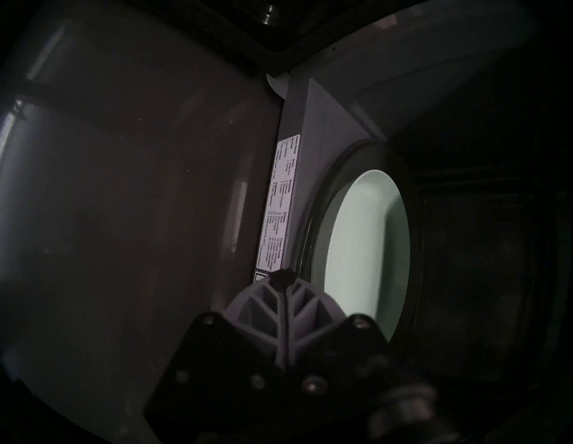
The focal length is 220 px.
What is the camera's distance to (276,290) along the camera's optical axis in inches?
3.66

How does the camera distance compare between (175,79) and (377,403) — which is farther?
(175,79)

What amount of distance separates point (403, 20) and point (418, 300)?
40.2cm

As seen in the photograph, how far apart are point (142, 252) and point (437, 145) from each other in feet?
1.13

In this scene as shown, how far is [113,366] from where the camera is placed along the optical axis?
0.12m

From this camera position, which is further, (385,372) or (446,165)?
(446,165)

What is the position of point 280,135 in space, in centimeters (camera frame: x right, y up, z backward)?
(-0.3, 7.6, -20.1)

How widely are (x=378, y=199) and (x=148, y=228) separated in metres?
0.22

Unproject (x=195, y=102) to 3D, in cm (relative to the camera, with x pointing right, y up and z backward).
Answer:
(-6.8, 8.9, -16.0)

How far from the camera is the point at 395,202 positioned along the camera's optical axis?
25.2 cm

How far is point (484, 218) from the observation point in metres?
0.32

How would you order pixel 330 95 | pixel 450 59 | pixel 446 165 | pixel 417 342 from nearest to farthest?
pixel 450 59 → pixel 330 95 → pixel 446 165 → pixel 417 342

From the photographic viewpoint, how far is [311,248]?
0.17 meters

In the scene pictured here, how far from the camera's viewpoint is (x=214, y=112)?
171 millimetres

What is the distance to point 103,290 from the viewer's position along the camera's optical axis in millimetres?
118

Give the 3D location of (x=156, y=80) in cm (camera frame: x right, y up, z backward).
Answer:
(-9.1, 9.8, -13.9)

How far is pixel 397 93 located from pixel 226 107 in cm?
15.9

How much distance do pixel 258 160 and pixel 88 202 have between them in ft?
0.44

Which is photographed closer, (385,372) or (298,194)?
(385,372)

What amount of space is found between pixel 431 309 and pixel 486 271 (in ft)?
0.37

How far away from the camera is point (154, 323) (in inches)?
5.43

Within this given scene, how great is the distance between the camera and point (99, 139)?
11.7 centimetres

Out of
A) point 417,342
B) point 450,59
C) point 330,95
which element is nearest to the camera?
point 450,59
